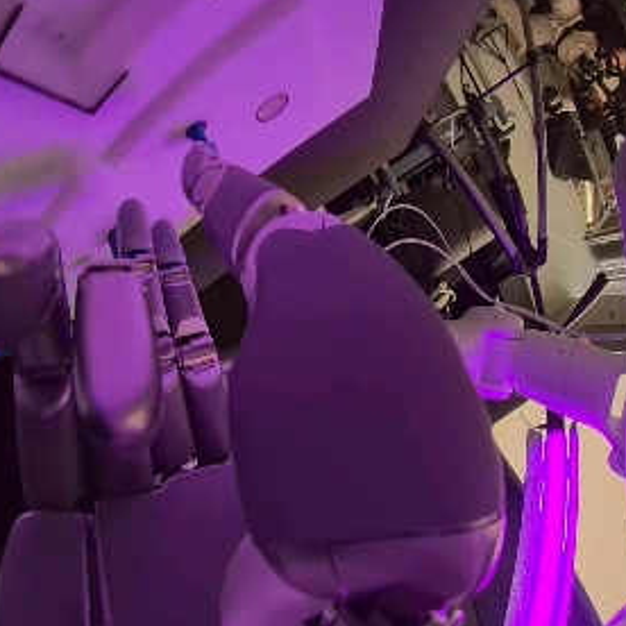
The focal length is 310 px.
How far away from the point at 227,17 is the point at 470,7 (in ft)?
0.767

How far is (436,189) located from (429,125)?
0.921 m

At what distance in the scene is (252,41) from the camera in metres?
0.108

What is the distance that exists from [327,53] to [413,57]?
0.131m

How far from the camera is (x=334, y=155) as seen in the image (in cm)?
36.8

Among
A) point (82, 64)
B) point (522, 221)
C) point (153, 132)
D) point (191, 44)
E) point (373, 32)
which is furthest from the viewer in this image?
point (522, 221)

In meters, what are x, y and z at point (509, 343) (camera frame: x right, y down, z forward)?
(0.322, 0.044, 0.454)

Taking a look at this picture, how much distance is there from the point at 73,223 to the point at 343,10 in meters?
0.176

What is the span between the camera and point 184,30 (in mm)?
83

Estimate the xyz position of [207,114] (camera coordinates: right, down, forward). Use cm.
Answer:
(-5.0, -7.9, 13.2)

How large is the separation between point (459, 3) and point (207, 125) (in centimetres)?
21.6

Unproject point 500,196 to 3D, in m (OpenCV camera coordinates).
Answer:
(0.465, -0.213, 0.662)

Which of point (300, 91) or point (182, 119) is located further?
point (300, 91)

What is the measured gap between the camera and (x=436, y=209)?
143.1 cm

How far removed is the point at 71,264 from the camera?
175 millimetres

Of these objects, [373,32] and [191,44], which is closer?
[191,44]

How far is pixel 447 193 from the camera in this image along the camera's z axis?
1.380 meters

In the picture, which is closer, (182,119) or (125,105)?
(125,105)

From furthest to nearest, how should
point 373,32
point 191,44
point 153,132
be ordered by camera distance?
point 373,32 → point 153,132 → point 191,44

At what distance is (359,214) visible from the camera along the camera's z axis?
1597 mm

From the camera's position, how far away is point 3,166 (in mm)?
71

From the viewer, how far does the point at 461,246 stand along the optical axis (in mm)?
1434

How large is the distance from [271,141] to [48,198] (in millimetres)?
155
